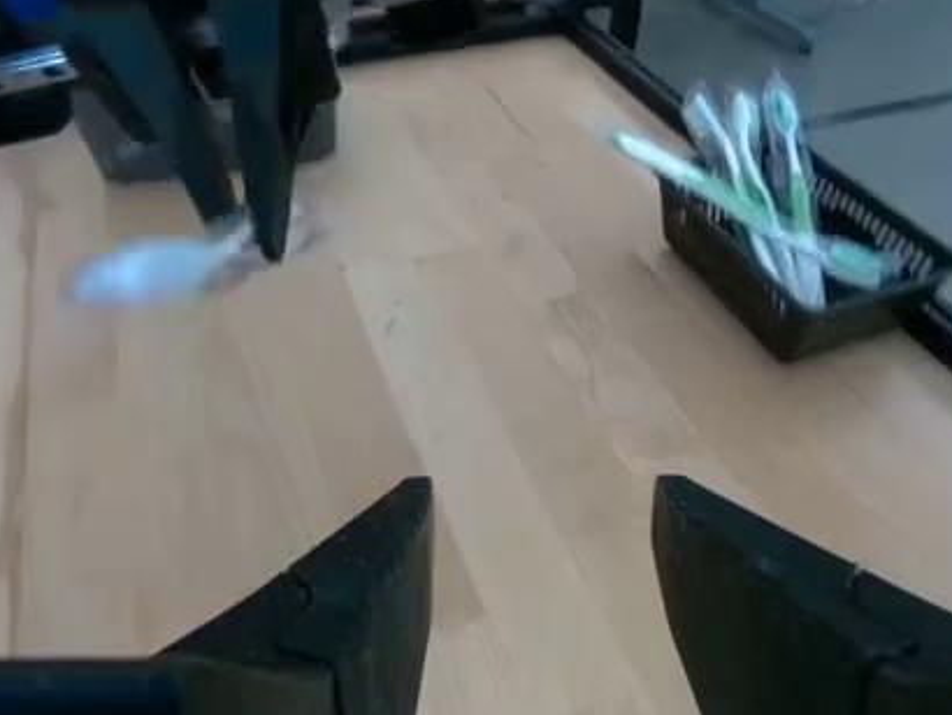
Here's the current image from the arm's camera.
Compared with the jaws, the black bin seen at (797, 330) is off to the right.
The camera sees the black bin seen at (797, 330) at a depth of 39.9 cm.
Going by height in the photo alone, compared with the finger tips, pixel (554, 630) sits lower.
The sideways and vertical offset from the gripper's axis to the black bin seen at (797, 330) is 16.5 cm to the right and 6.2 cm down.
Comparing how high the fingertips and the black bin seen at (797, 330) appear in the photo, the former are lower.
